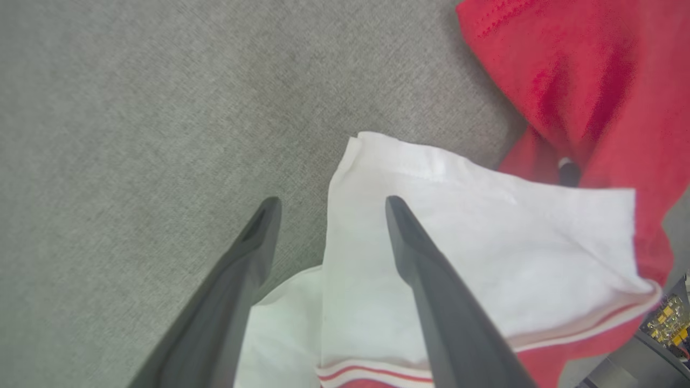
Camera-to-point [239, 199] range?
13.9 centimeters

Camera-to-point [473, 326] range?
5.7 centimeters

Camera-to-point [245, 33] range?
13.3 centimeters

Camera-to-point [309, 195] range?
14.0 centimeters

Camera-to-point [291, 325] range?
14.7 centimeters

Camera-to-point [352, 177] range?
13.5 centimeters

